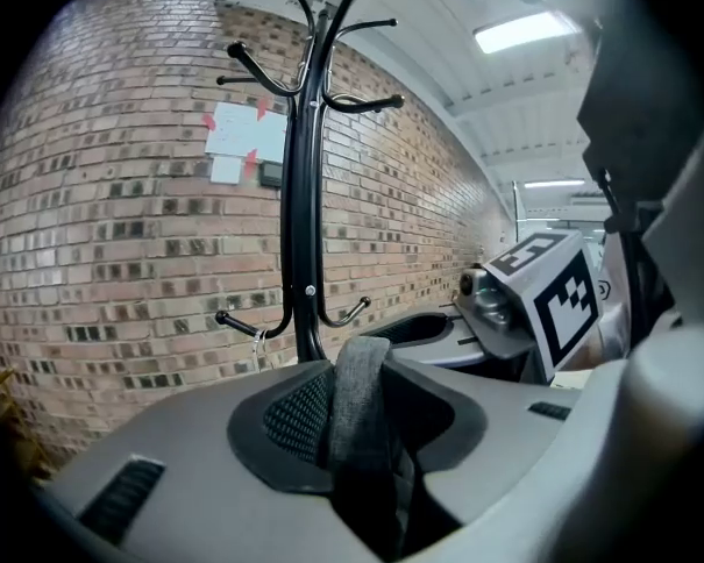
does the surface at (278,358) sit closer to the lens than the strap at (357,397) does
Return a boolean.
False
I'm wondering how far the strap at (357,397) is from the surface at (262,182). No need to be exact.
Looks like 0.63 m.
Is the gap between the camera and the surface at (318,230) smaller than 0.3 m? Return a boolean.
True
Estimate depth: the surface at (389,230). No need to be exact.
About 0.87 m.
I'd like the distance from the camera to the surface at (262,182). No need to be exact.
I'd say 0.49 m.
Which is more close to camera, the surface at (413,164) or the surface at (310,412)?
That's the surface at (310,412).
